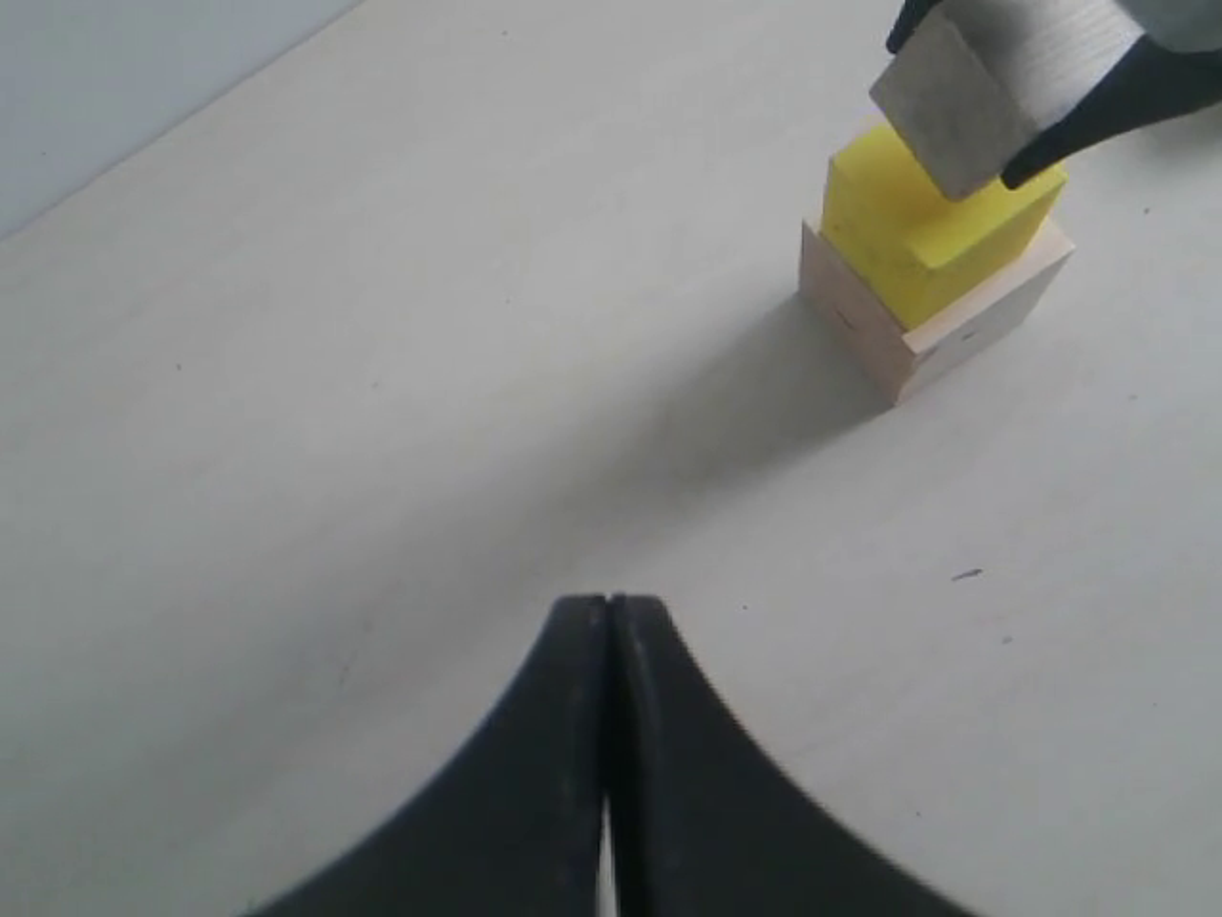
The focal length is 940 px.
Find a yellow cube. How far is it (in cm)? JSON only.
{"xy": [923, 249], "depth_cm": 33.8}
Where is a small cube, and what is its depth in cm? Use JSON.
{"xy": [902, 362], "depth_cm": 41.0}
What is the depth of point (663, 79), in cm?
53.9
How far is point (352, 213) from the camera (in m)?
0.553
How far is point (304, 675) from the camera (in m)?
0.482
